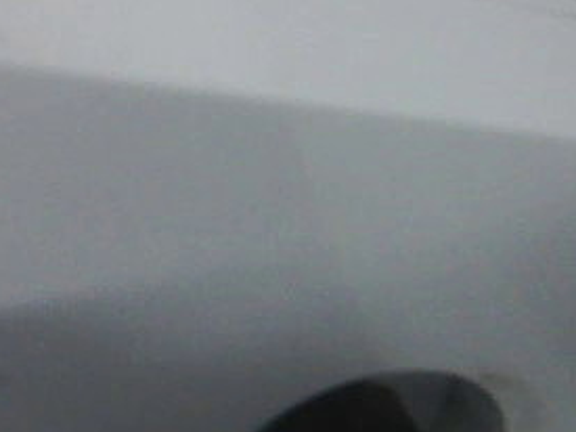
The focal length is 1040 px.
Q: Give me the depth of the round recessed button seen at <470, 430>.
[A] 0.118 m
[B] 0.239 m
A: [A]
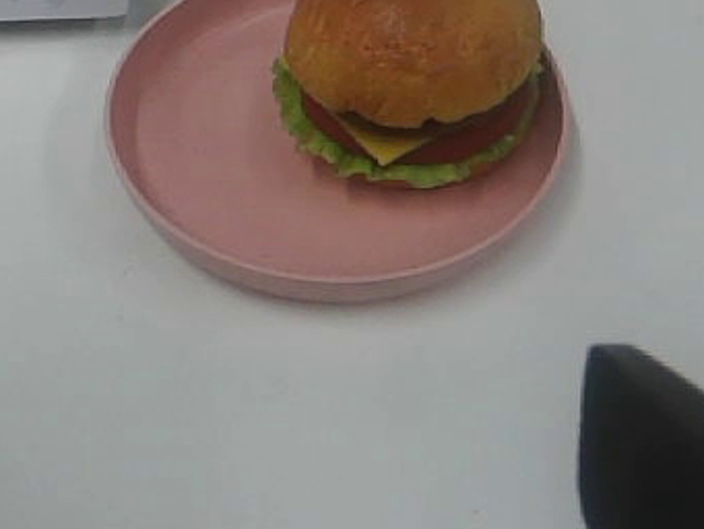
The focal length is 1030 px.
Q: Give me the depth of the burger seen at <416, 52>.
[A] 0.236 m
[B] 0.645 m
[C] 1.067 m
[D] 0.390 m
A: [D]
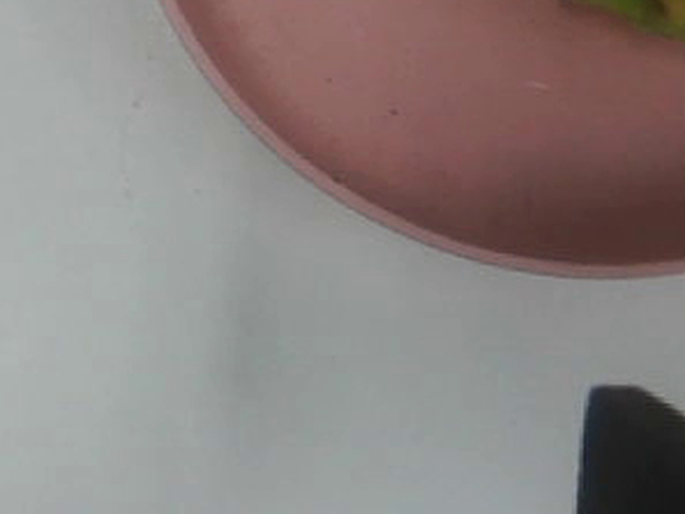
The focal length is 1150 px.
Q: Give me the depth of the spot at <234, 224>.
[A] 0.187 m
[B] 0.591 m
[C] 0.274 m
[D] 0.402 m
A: [C]
